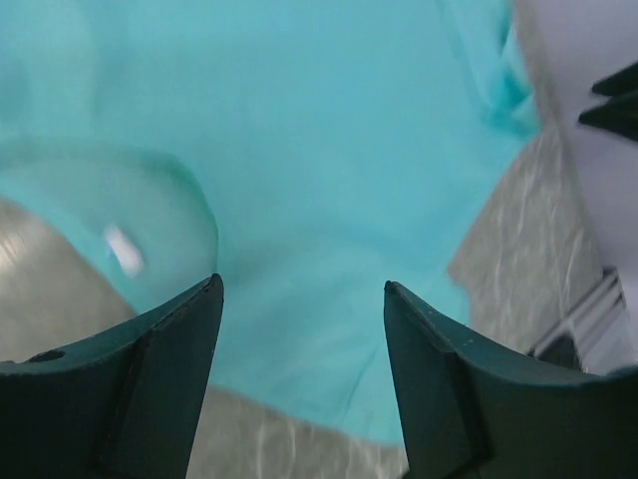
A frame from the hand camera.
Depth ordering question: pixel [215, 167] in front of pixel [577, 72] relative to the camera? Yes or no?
Yes

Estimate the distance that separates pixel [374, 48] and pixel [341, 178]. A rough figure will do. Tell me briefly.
Around 14 cm, point to point.

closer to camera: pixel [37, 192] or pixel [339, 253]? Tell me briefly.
Pixel [37, 192].

